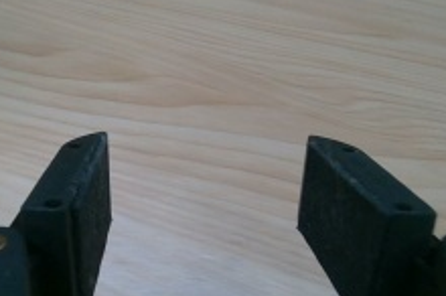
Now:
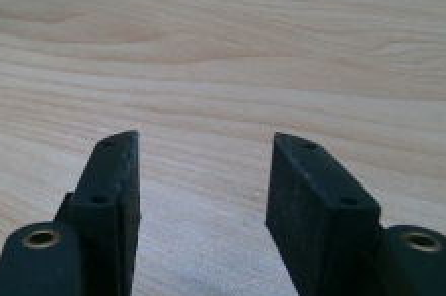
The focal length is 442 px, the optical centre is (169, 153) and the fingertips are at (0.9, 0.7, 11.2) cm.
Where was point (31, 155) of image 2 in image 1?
[16, 189]
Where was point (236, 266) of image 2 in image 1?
out of view
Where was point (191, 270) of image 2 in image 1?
out of view
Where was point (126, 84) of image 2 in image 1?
[113, 123]
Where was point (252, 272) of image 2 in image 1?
out of view
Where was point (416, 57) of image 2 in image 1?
[378, 116]
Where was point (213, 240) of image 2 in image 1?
[198, 282]
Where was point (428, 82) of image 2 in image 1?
[389, 139]
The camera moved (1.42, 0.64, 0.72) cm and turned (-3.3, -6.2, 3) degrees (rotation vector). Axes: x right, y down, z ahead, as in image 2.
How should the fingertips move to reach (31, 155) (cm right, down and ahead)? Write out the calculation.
Same point in image 1: (16, 189)
Lens distortion: small
With the camera's turn undone = (16, 189) rotated by (3.3, 6.2, -3) degrees = (70, 169)
Parallax in x = 70 − 31 = 39 px
Pixels from centre = 70 − 169 = -99 px
Depth = (focal length × move right − pixels from centre × move ahead) ÷ parallax = (442 × 1.42 − (-99) × 0.72) ÷ 39 = (627.64 − (-71.28)) ÷ 39 = 698.92 ÷ 39 = 17.9 cm
Right of the camera = (x − centre x) × depth ÷ focal length = (31 − 169) × 17.9 ÷ 442 = -5.6 cm
Down from the camera = (y − centre y) × depth ÷ focal length = (155 − 153) × 17.9 ÷ 442 = 0.1 cm
From the fingertips = (right, down, depth) − fingertips = (-5.6, 0.1, 17.9) − (0.9, 0.7, 11.2) = (-6.5, -0.6, 6.7) cm
Between the fingers? no
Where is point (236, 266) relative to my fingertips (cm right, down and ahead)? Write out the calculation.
Same point in image 1: out of view, so can't triangulate
Depth by eye ≈ 13.9 cm
Right of the camera = (x − centre x) × depth ÷ focal length = (236 − 169) × 13.9 ÷ 442 = 2.1 cm
Down from the camera = (y − centre y) × depth ÷ focal length = (266 − 153) × 13.9 ÷ 442 = 3.6 cm
From the fingertips = (right, down, depth) − fingertips = (2.1, 3.6, 13.9) − (0.9, 0.7, 11.2) = (1.2, 2.9, 2.7) cm
Between the fingers? no
